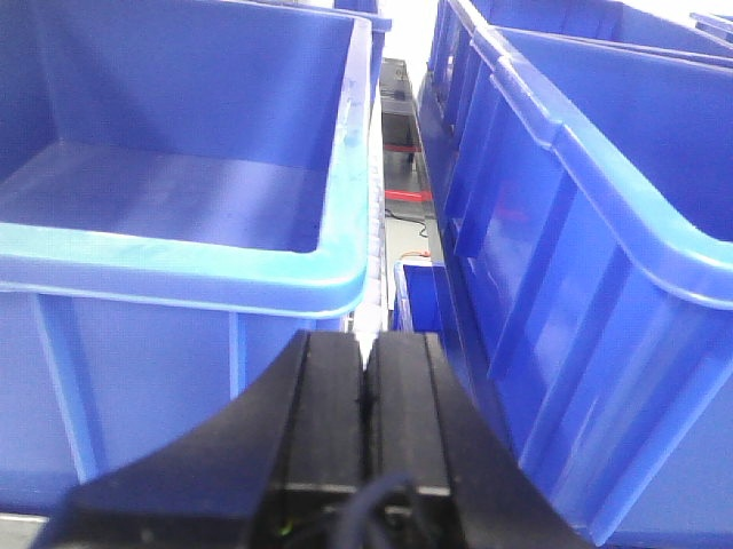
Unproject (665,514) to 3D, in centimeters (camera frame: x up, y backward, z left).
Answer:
(-12.5, -26.6, -14.7)

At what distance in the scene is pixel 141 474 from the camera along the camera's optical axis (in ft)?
0.212

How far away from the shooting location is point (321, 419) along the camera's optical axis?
3.39 inches

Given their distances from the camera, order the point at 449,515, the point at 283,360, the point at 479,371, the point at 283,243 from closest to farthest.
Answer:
the point at 449,515 < the point at 283,360 < the point at 479,371 < the point at 283,243

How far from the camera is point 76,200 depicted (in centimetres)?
51.9

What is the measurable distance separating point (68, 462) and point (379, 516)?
0.772 feet

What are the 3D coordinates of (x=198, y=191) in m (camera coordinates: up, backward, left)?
(0.056, -0.555, 0.152)

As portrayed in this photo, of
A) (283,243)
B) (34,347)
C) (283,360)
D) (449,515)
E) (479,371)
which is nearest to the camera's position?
(449,515)

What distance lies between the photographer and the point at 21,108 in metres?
0.542

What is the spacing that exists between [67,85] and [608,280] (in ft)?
1.805

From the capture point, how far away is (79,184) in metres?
0.541

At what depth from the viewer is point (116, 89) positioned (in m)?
0.573

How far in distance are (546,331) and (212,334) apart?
180 mm

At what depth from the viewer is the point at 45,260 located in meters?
0.182

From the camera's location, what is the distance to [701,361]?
203 mm

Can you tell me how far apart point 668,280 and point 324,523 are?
6.22 inches

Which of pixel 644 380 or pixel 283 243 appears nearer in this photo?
pixel 644 380

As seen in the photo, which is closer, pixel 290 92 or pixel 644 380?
pixel 644 380

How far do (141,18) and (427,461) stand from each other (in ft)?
1.925

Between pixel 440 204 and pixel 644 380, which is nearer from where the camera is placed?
pixel 644 380

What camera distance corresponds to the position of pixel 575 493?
268mm

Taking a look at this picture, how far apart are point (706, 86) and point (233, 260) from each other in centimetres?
49.4

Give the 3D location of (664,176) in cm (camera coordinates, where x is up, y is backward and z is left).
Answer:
(6.9, -54.0, -29.6)
